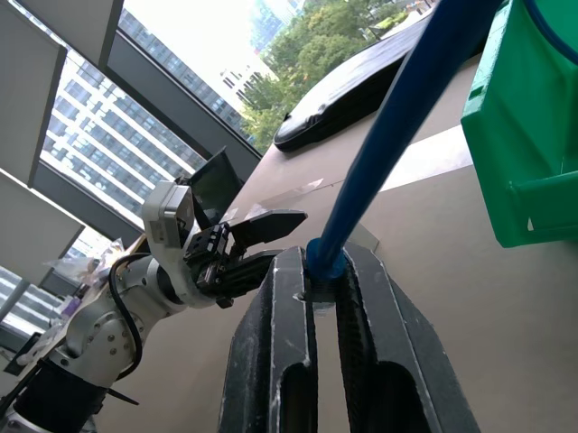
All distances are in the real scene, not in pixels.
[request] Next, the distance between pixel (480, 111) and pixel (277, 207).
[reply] 37.7 cm.
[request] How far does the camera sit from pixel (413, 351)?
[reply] 6.1 cm.
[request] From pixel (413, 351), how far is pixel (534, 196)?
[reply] 12.7 cm.
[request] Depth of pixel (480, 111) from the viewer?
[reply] 15.1 cm.
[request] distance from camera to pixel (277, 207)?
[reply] 51.4 cm.
